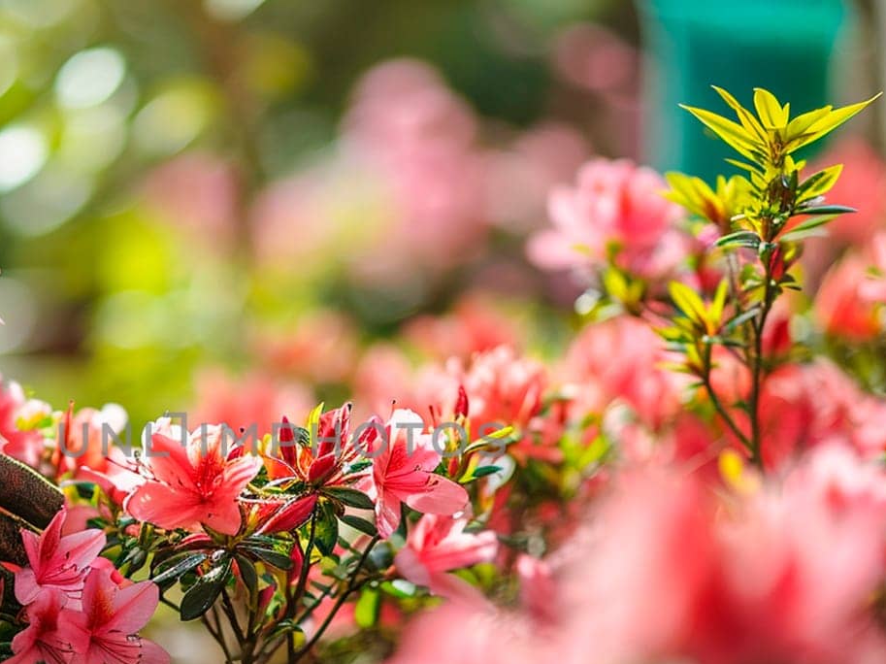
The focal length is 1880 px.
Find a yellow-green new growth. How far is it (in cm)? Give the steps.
Location: (772, 127)
Edges: (682, 108), (880, 95)
Size in pixels = √((880 - 682)² + (108 - 95)²) = 198 px
Actual size ≈ 9.3 cm
Distance from the camera = focal length × actual size / size in pixels = 1880 × 9.3 / 198 = 88.3 cm
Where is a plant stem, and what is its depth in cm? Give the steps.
Location: (759, 371)
Edges: (754, 466), (775, 249)
Size in pixels = √((775 - 754)² + (466 - 249)²) = 218 px
Actual size ≈ 10.9 cm
Distance from the camera = focal length × actual size / size in pixels = 1880 × 10.9 / 218 = 94.0 cm
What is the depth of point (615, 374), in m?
1.111
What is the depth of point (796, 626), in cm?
55.6
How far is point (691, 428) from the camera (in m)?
1.083
